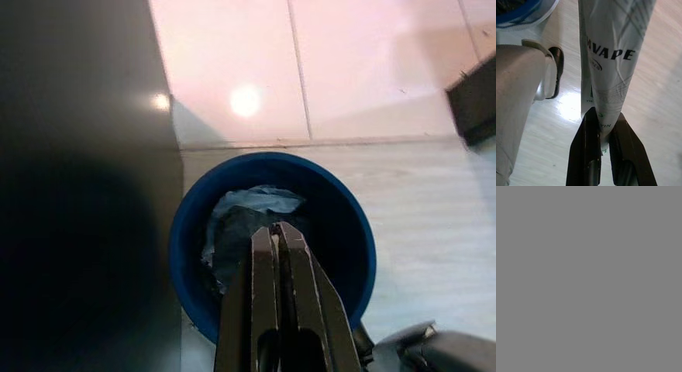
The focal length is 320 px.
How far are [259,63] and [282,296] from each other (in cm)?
93.1

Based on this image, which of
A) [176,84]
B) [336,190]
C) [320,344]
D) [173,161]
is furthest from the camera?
[176,84]

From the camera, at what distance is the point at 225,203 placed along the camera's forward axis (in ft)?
1.879

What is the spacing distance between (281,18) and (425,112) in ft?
1.756

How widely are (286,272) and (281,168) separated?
0.454 meters

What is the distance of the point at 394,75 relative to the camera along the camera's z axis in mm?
970

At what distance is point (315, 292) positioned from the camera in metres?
0.075

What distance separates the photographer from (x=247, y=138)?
0.832 meters

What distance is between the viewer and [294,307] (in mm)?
72

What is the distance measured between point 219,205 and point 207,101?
0.393 meters

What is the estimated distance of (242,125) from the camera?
0.846 meters

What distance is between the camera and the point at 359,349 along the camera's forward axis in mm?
462

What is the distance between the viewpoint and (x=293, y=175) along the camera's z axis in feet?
1.774

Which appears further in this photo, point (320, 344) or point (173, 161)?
point (173, 161)

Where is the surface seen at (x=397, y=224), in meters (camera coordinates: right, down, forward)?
(0.362, 0.100, 0.778)

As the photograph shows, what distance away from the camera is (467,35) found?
43.31 inches

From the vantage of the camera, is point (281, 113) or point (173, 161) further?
point (281, 113)

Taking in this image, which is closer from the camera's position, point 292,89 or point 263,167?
point 263,167

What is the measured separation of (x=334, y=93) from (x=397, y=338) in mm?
685

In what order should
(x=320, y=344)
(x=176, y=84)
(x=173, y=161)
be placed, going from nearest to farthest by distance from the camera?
1. (x=320, y=344)
2. (x=173, y=161)
3. (x=176, y=84)

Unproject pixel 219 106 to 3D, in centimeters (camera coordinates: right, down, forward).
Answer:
(-8.5, -21.1, 85.9)

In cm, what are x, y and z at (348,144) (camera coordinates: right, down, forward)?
(26.4, -10.5, 85.6)

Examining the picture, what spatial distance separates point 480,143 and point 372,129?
0.920ft
